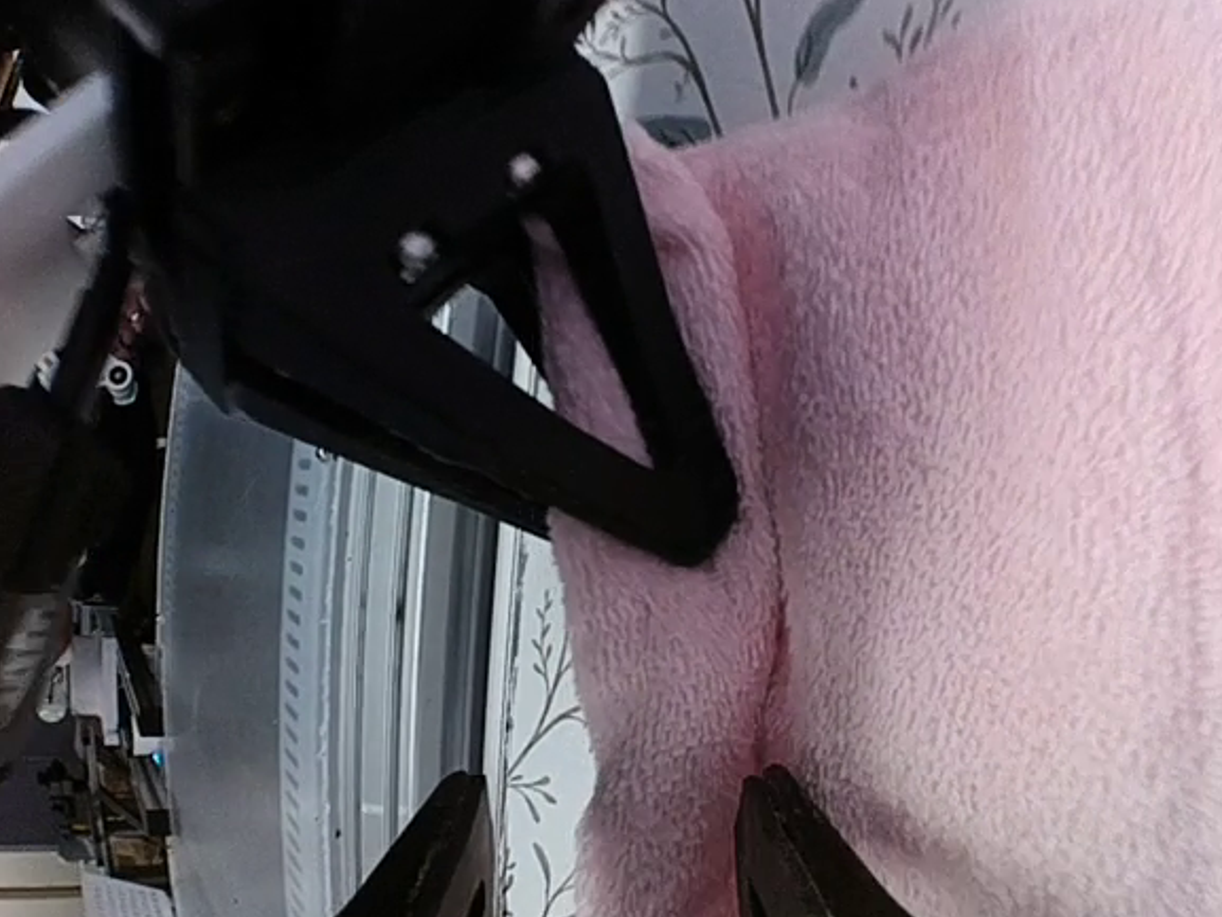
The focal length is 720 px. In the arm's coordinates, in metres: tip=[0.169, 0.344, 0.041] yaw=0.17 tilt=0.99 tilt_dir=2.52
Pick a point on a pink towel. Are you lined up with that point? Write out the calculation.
Pink towel: pixel (975, 293)
Going straight down, the gripper lands at: (655, 788)
Error right in the picture ≈ 0.048 m
Error up in the picture ≈ 0.067 m
Picture right, in the arm's axes = (cos(yaw), sin(yaw)) = (cos(0.17), sin(0.17)) = (0.986, 0.169)
Picture up, in the arm's axes = (-sin(yaw), cos(yaw)) = (-0.169, 0.986)
Move = error right * picture right + error up * picture up = 0.048 * (0.986, 0.169) + 0.067 * (-0.169, 0.986) = (0.036, 0.074) m
Target = tip + move = (0.169, 0.344) + (0.036, 0.074) = (0.205, 0.418) m
Distance to move = sqrt(0.036^2 + 0.074^2) = 0.082 m
Lined up (within 0.02 m)? 0.082 >= 0.02, so no
